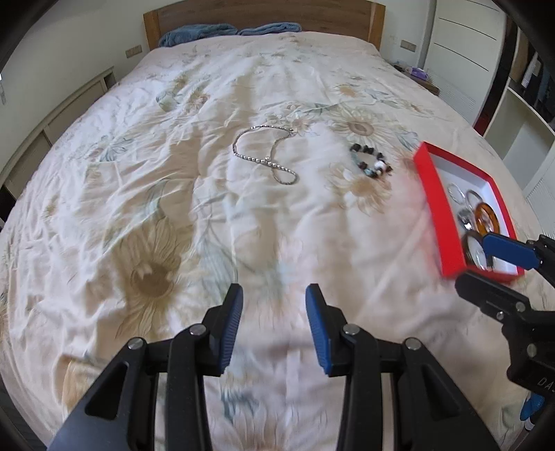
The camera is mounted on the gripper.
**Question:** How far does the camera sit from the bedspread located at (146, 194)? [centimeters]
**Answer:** approx. 22.0 cm

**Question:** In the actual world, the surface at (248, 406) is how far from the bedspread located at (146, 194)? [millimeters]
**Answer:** approx. 245 mm

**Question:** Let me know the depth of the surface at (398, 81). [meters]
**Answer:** approx. 0.574 m

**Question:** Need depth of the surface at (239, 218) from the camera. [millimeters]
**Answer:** approx. 226 mm

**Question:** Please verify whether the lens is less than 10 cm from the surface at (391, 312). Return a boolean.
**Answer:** false

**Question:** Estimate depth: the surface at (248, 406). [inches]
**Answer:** approx. 4.9 in

